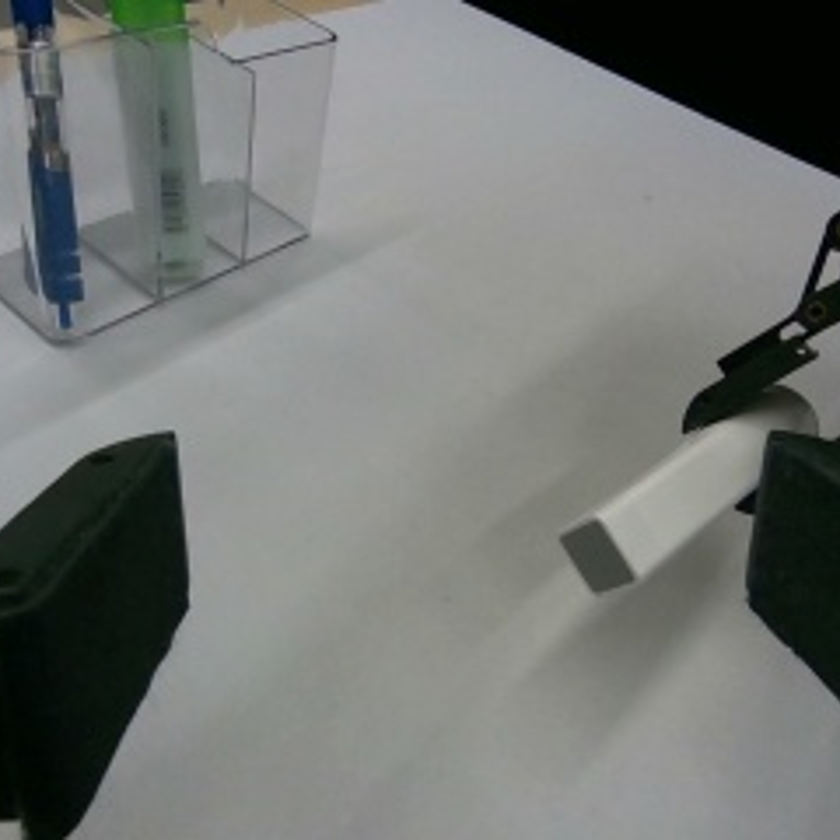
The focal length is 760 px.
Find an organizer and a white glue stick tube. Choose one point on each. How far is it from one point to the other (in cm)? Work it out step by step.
Organizer: pixel (127, 138), depth ~ 23.1 cm
White glue stick tube: pixel (635, 533), depth ~ 18.3 cm
Difference in the image plane ~ 18.0 cm
Depth difference = 23.1 - 18.3 = 4.8 cm
Straight-line distance = sqrt(difference in the image plane**2 + depth difference**2) = sqrt(18.0**2 + 4.8**2) = 18.6 cm
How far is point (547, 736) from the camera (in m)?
0.197
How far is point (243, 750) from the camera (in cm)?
18.0
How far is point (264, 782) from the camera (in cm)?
17.6
